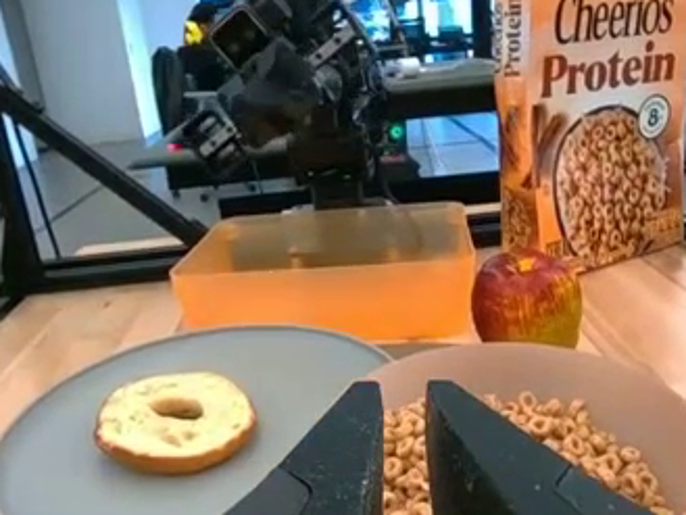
I need to know: is the surface at (40, 201) over 200 cm from the camera? (yes/no) -> no
Give me the range from the camera to the surface at (320, 215). Give it in cm. -> I'd say 72.2 cm.
what depth is the surface at (580, 151) at
Give it in cm. -> I'd estimate 62.4 cm.
